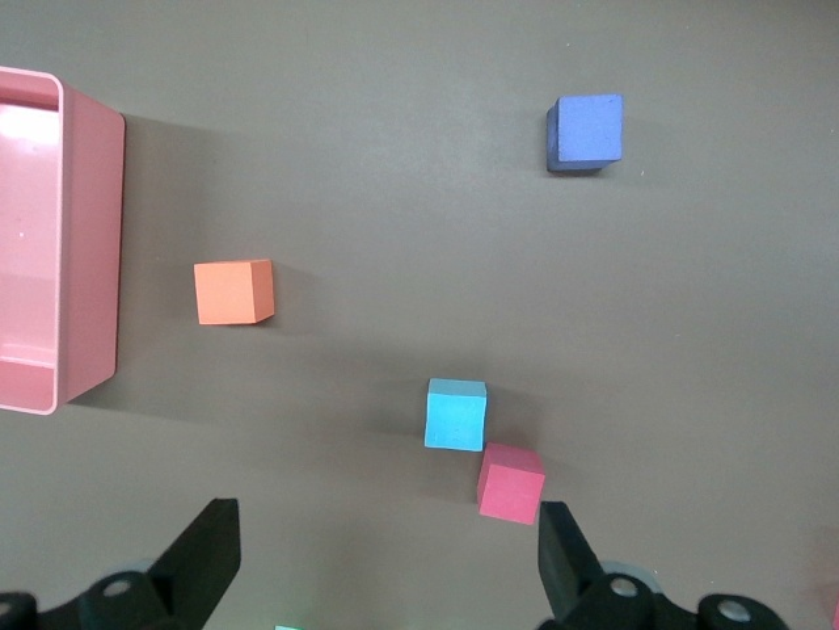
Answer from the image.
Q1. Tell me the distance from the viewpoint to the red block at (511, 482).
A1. Looks like 52.9 cm.

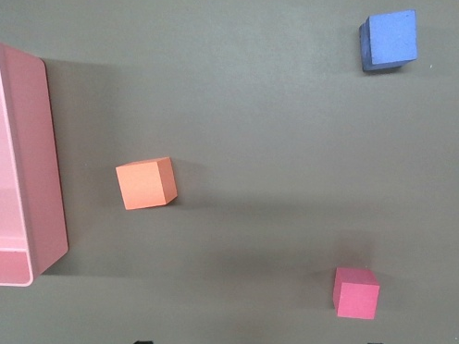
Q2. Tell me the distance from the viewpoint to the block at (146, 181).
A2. Looks like 49.6 cm.

